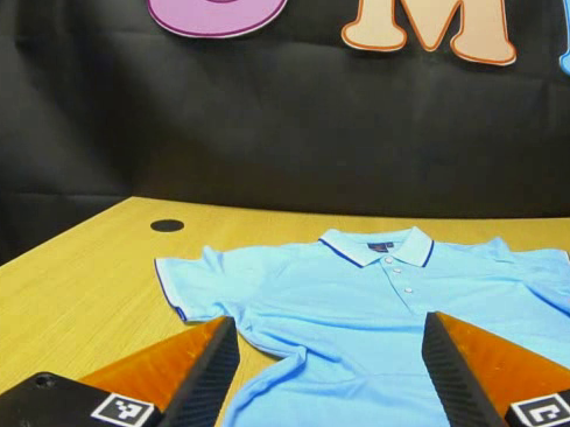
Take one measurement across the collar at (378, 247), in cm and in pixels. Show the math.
True span ≈ 14.6 cm
Edges: (330, 247), (433, 247)
Apparent span = 433 - 330 = 103 px
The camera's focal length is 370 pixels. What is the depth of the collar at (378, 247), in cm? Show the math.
Depth = focal length * true span / apparent span = 370 * 14.6 / 103 = 52.4 cm
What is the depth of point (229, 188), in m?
0.638
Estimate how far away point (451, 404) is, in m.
0.088
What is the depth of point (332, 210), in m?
0.658
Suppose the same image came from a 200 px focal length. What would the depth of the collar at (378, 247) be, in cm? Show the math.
Depth = focal length * true span / apparent span = 200 * 14.6 / 103 = 28.3 cm
